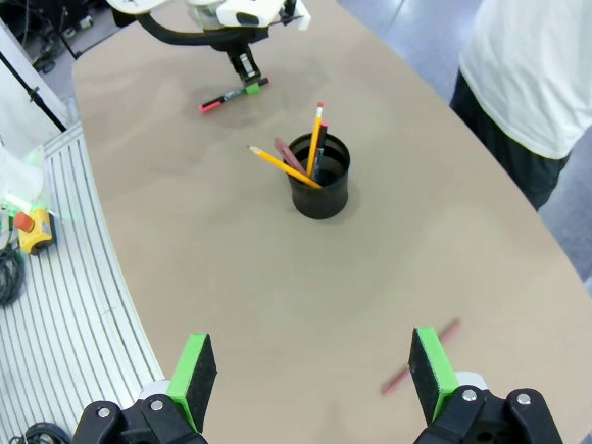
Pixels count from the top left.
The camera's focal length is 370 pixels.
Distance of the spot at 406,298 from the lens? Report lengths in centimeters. 47.3
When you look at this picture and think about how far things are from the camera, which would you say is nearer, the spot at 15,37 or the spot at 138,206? spot at 138,206
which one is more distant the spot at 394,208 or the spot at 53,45 spot at 53,45
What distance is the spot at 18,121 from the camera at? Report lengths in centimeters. 101.8
